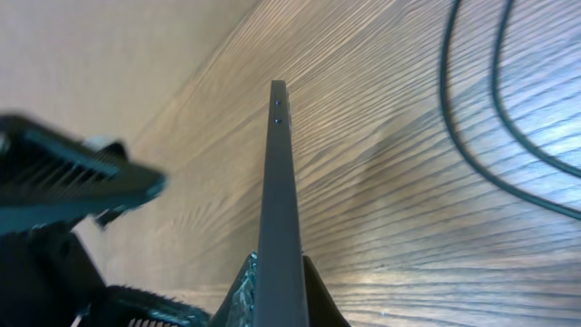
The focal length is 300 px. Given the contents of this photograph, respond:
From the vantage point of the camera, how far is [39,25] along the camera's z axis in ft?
1.364

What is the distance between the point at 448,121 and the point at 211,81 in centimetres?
38.9

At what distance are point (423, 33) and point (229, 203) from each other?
0.309m

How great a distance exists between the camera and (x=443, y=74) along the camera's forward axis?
0.226m

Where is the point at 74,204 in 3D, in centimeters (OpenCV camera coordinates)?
(-7.4, 1.5, 10.2)

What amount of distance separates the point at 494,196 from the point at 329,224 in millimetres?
140

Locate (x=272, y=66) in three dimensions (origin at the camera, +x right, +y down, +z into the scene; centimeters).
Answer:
(-2.0, -12.4, 38.2)

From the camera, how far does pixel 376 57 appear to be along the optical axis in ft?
0.889

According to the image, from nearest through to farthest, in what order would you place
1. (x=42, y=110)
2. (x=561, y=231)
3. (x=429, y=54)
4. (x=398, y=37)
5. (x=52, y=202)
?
(x=52, y=202), (x=561, y=231), (x=429, y=54), (x=398, y=37), (x=42, y=110)

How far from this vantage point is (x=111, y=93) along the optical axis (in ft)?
1.897

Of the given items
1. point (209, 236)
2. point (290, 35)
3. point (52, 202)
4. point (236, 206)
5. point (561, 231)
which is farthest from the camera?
point (209, 236)

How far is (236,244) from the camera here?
392mm

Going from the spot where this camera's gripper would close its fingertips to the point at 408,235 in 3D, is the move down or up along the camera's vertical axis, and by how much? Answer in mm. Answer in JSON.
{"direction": "down", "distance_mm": 23}

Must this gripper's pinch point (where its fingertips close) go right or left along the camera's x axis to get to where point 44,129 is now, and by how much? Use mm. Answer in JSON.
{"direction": "left", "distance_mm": 101}

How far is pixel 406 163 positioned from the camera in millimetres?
239

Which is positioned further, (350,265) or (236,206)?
(236,206)

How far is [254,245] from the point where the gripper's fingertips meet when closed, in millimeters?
281

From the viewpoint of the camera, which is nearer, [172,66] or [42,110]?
[172,66]

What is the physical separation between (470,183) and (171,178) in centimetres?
51.3

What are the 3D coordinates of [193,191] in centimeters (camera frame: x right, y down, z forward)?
(-15.9, 4.9, 49.9)

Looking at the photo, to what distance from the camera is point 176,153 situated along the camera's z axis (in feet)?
1.865

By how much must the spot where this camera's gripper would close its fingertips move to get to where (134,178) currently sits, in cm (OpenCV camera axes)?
(-6.0, -2.8, 2.1)

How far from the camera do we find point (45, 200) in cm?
9.9

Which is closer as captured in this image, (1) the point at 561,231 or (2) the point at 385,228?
(1) the point at 561,231

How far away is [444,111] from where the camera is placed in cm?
22.2

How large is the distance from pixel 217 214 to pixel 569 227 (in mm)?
379

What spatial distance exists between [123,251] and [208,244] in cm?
42.8
